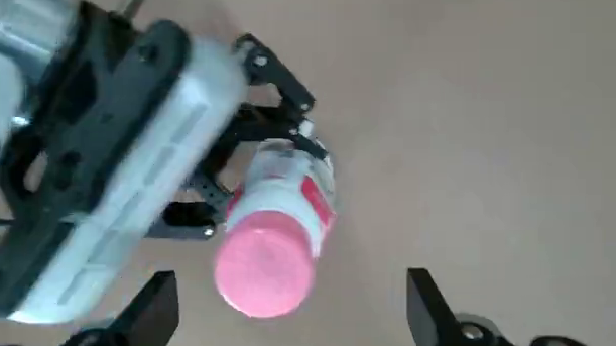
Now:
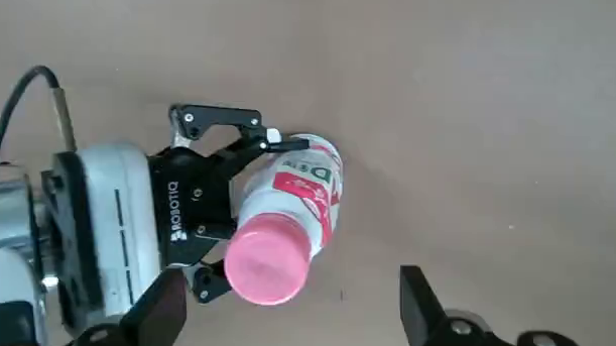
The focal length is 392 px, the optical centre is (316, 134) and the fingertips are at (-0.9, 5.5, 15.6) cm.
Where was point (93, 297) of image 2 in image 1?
[92, 198]
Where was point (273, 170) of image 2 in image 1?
[299, 169]
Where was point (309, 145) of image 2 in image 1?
[323, 158]
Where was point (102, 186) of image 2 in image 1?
[191, 92]
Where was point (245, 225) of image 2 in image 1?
[261, 215]
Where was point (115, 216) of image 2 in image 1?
[174, 129]
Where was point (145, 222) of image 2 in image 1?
[194, 154]
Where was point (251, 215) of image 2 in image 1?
[271, 206]
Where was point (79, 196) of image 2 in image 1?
[164, 85]
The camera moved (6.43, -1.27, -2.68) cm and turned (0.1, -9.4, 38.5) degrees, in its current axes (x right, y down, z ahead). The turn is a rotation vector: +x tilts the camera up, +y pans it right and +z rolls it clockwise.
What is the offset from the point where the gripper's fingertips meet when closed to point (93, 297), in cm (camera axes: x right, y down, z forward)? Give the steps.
Match in image 1: (92, 198)
Lens distortion: small
With the camera's turn undone = (92, 198) rotated by (-0.1, 9.4, -38.5) degrees = (247, 293)
Disparity in x = 247 - 93 = 154 px
Pixels from centre = 247 - 316 = -69 px
Depth = (focal length * move right - pixels from centre * move ahead) / disparity = (392 * 6.43 - (-69) * (-2.68)) / 154 = (2520.56 - 184.92) / 154 = 2335.64 / 154 = 15.2 cm
Right of the camera: about -8.8 cm
Down from the camera: about 6.4 cm
Offset = (right, down, depth) - fingertips = (-8.8, 6.4, 15.2) - (-0.9, 5.5, 15.6) = (-7.9, 0.9, -0.4) cm
Would closing now pinch that exact spot? no
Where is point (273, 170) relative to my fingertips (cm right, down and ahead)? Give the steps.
Match in image 1: (299, 169)
Lens distortion: small
With the camera's turn undone = (299, 169) rotated by (-0.1, 9.4, -38.5) degrees = (385, 152)
Disparity in x = 385 - 273 = 112 px
Pixels from centre = 385 - 316 = 69 px
Depth = (focal length * move right - pixels from centre * move ahead) / disparity = (392 * 6.43 - 69 * (-2.68)) / 112 = (2520.56 - (-184.92)) / 112 = 2705.48 / 112 = 24.2 cm
Right of the camera = (x - centre x) * depth / focal length = (273 - 316) * 24.2 / 392 = -2.7 cm
Down from the camera = (y - centre y) * depth / focal length = (170 - 134) * 24.2 / 392 = 2.2 cm
Offset = (right, down, depth) - fingertips = (-2.7, 2.2, 24.2) - (-0.9, 5.5, 15.6) = (-1.8, -3.3, 8.6) cm
Would closing now pinch that exact spot? no
